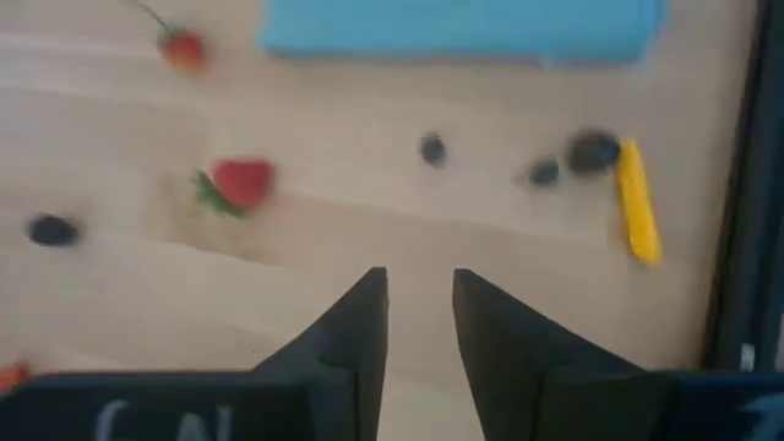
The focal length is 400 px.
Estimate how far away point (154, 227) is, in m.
0.284
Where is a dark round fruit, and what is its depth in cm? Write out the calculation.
Location: (53, 232)
Endpoints: (28, 230), (77, 230)
Apparent size = 77 - 28 = 49 px
Actual size ≈ 3.6 cm
Distance = focal length * actual size / apparent size = 400 * 3.6 / 49 = 29.4 cm
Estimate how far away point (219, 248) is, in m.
0.272
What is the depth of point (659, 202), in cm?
21.5
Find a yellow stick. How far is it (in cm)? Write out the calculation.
Location: (632, 181)
Endpoints: (623, 142), (649, 263)
Apparent size = sqrt((649 - 623)^2 + (263 - 142)^2) = 124 px
Actual size ≈ 6.7 cm
Distance = focal length * actual size / apparent size = 400 * 6.7 / 124 = 21.6 cm
